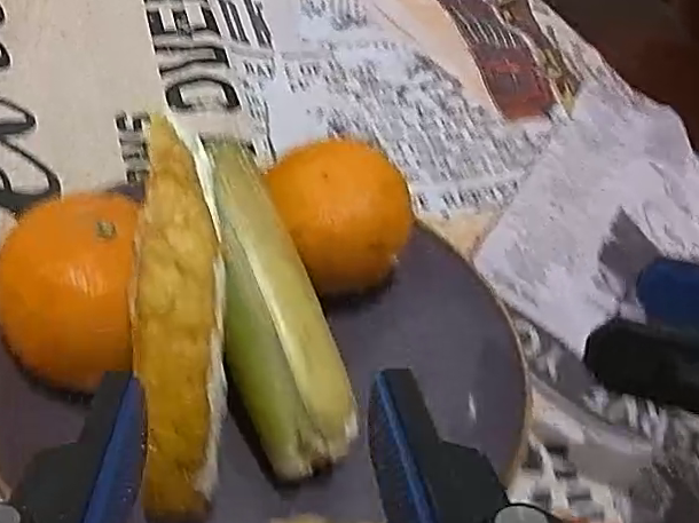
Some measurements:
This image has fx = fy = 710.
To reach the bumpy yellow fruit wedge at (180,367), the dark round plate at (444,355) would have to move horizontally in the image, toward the left.
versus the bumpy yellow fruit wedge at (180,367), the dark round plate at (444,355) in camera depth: farther
